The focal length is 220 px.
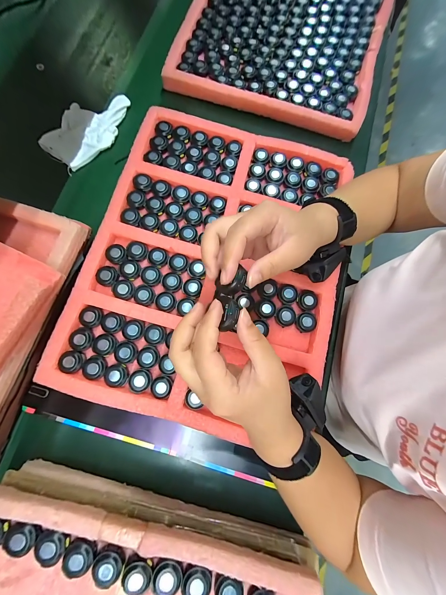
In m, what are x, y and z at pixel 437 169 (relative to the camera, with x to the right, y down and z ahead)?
(0.238, -0.142, 0.240)

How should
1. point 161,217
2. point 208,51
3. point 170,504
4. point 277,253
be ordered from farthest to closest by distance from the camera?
point 208,51, point 161,217, point 170,504, point 277,253

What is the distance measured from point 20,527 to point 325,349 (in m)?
0.391

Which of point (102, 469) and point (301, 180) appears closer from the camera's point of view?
point (102, 469)

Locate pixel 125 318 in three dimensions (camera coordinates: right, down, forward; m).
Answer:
(-0.136, 0.030, 0.303)

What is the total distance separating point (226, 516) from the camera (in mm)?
274

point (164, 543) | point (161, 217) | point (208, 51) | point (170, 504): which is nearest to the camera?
point (164, 543)

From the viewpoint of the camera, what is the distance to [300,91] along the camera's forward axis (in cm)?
40.8

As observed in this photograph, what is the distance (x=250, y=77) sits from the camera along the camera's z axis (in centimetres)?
41.5

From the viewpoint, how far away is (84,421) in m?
0.298

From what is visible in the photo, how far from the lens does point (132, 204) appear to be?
13.15 inches

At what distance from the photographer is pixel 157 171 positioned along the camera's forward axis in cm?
34.3

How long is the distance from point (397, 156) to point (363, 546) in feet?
6.316

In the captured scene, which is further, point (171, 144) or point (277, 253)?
point (171, 144)

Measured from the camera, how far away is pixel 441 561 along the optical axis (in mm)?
162

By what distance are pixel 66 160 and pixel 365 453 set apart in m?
0.749

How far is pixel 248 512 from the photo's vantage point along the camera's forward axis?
0.291m

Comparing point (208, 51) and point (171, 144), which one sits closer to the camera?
point (171, 144)

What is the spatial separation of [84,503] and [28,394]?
0.526 ft

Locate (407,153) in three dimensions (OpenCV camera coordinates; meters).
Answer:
(1.203, -0.937, 1.408)

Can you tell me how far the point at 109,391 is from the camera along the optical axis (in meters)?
0.277

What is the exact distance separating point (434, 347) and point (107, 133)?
56.2 cm

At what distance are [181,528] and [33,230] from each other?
413 millimetres
